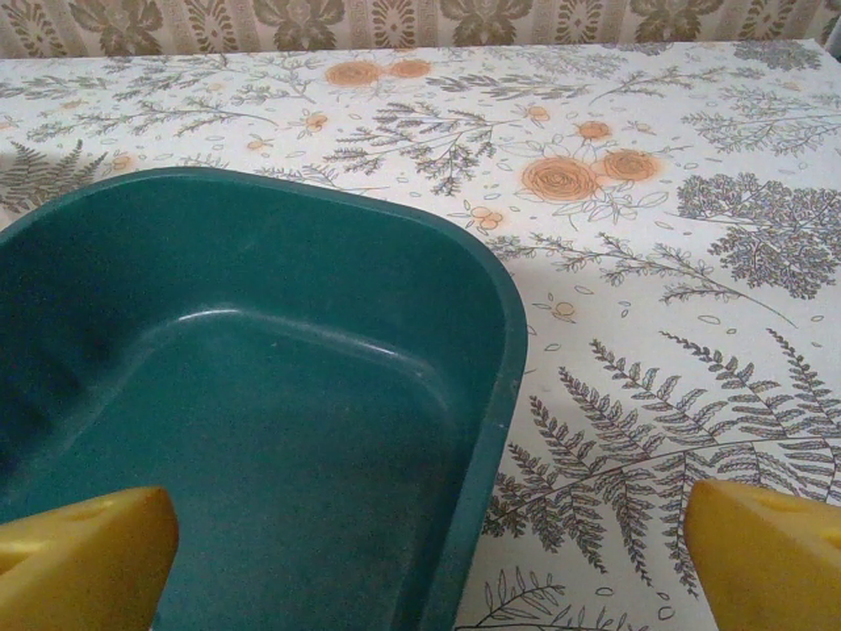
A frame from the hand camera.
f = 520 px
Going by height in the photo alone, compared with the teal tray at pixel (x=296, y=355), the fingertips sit lower.
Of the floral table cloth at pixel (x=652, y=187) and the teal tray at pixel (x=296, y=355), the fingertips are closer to the teal tray.
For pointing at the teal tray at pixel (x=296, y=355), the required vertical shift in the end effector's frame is down.
